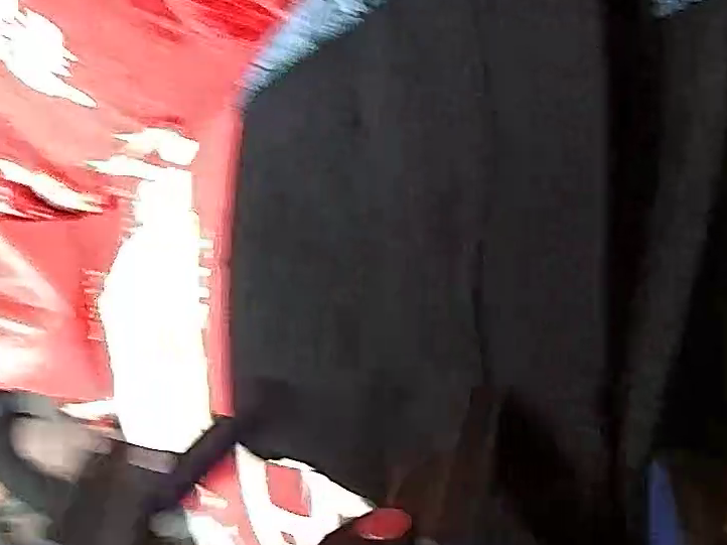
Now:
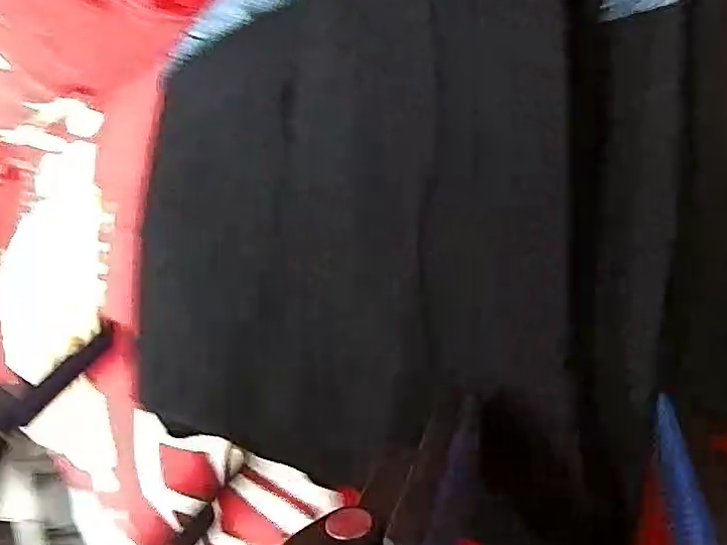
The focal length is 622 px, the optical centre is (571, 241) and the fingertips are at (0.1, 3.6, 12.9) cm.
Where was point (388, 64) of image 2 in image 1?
[438, 82]
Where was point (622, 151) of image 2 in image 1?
[671, 151]
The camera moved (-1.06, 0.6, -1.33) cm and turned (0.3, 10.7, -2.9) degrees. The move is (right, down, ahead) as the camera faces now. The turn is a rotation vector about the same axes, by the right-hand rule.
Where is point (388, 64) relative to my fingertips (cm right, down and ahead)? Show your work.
In image 1: (438, 82)
Lens distortion: too large to triangulate
Depth ≈ 16.3 cm
Right of the camera ≈ -5.1 cm
Down from the camera ≈ -4.9 cm
From the fingertips = (right, down, depth) − fingertips = (-5.1, -4.9, 16.3) − (0.1, 3.6, 12.9) = (-5.2, -8.5, 3.4) cm
Between the fingers? no
